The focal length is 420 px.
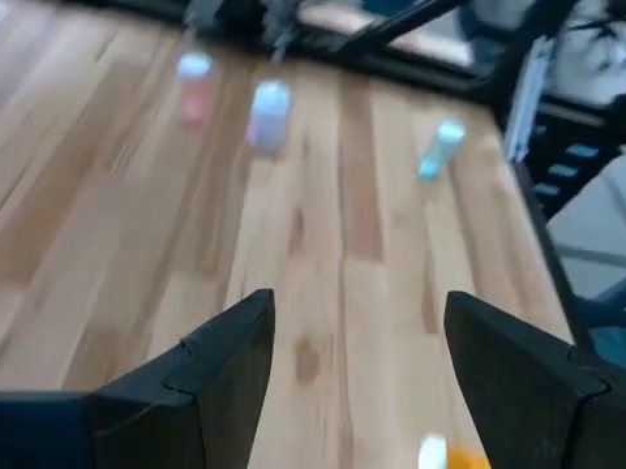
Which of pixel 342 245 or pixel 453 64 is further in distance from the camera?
pixel 453 64

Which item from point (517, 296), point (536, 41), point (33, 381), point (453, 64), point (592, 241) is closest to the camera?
point (33, 381)

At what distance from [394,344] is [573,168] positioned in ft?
1.657

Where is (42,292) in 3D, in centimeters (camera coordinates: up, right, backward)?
(-3.9, -18.3, -29.1)

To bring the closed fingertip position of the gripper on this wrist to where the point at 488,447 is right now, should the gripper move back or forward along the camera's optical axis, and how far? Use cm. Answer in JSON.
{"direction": "back", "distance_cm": 2.5}

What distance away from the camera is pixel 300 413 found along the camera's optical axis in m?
0.283

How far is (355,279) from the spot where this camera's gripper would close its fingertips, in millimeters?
252

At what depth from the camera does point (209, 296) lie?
1.047 feet

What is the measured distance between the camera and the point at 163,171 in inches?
15.02

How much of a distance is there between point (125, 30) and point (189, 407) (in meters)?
0.551

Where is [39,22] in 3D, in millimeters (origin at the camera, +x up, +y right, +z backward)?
(229, -295, -466)

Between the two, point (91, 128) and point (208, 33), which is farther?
point (208, 33)

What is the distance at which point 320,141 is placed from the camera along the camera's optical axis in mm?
459

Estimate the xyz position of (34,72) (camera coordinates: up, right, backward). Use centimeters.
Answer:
(15.7, -26.9, -41.7)

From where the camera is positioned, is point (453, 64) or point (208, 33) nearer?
point (208, 33)

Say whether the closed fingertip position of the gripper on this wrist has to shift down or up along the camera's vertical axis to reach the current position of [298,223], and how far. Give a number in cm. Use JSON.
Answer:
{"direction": "up", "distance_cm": 3.0}

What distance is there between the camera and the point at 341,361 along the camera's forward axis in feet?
1.025

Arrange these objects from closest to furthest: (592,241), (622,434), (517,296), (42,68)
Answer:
(622,434)
(517,296)
(42,68)
(592,241)

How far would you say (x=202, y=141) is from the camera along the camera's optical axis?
0.417 m

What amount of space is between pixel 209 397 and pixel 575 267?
196.5cm

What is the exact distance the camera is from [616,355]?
23.19 inches

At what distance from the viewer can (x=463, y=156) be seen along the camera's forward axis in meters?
0.507

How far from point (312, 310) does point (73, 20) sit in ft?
1.416

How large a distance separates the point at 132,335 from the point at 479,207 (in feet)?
1.186

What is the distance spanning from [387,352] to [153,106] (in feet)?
1.072

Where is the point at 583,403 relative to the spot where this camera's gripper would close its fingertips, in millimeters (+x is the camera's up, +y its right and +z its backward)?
(-4, 24, 51)

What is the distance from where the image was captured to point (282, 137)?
17.60 inches
